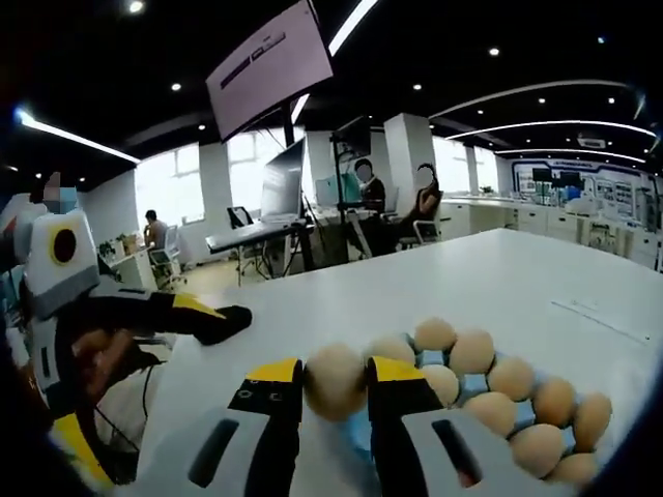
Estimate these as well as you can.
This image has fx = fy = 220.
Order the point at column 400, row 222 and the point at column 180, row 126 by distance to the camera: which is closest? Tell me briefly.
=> the point at column 400, row 222
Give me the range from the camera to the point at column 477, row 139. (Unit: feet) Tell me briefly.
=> 15.7 feet, roughly.
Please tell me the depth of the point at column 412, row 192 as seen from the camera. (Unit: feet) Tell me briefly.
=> Somewhere near 13.1 feet.
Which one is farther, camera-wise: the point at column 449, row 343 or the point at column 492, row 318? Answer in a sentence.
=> The point at column 492, row 318 is the farther one.
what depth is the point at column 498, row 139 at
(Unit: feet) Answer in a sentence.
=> The point at column 498, row 139 sits about 14.6 feet away.
